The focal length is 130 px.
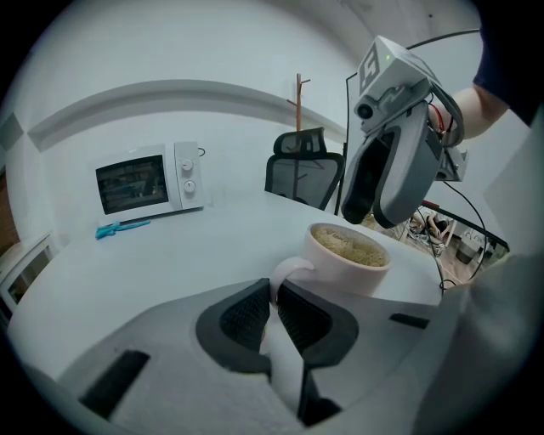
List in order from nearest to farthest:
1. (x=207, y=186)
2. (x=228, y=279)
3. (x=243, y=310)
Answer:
(x=243, y=310) < (x=228, y=279) < (x=207, y=186)

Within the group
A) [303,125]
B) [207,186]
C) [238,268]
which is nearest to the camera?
[238,268]

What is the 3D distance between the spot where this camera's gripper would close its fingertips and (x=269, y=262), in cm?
11.6

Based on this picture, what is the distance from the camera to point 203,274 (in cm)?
18.4

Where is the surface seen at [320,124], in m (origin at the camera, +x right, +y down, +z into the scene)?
(0.541, -1.014, 1.187)

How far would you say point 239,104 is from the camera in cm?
75.6

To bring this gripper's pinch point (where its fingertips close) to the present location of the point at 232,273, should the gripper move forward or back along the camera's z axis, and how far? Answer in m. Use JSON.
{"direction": "forward", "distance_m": 0.083}

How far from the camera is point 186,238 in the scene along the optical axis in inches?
11.08

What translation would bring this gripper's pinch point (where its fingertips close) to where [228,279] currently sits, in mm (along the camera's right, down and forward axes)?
(-75, 45, 70)

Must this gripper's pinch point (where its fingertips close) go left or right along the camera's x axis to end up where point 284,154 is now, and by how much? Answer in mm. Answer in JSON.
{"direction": "right", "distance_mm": 70}

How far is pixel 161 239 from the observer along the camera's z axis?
267 millimetres

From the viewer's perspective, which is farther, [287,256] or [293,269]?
[287,256]

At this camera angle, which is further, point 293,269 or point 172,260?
point 172,260

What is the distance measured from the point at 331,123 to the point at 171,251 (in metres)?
1.679

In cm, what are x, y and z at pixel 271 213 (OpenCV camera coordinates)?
(-0.1, -0.9, 45.3)

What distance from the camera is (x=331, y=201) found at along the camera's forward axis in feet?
4.398

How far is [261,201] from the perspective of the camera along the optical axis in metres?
0.598

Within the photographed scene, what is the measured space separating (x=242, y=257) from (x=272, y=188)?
669 mm

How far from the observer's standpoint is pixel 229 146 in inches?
32.79

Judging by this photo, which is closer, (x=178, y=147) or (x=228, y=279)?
(x=228, y=279)

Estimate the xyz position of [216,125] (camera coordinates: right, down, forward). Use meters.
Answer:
(-0.384, -0.630, 0.737)

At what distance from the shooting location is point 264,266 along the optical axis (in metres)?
0.212

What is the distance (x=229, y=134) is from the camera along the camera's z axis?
2.637 ft

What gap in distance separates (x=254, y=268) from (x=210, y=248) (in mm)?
113

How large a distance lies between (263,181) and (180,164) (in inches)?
29.06

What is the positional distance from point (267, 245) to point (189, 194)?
0.354m

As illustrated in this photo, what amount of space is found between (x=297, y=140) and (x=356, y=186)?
0.706 meters
